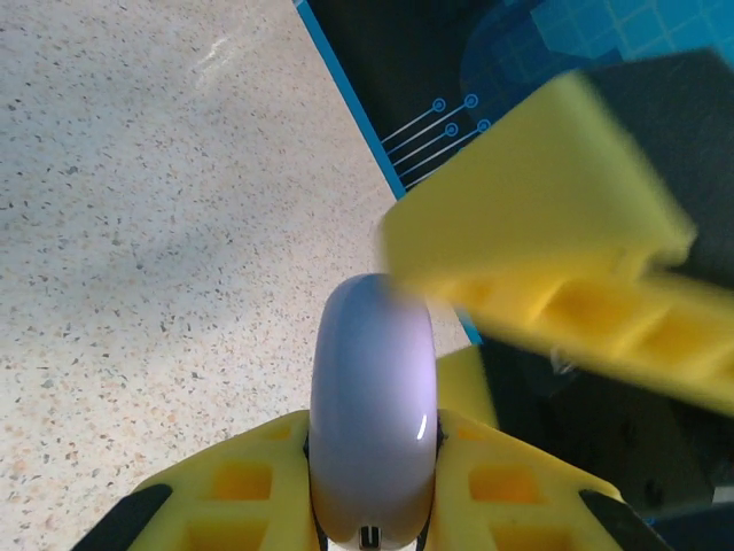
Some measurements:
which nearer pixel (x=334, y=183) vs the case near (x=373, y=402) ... the case near (x=373, y=402)
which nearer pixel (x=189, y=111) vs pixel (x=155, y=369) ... pixel (x=155, y=369)
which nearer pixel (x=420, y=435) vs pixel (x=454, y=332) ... pixel (x=420, y=435)
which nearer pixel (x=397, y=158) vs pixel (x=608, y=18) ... pixel (x=608, y=18)
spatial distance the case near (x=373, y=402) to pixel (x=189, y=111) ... 33.1 cm
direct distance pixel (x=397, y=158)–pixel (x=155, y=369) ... 49.0 cm
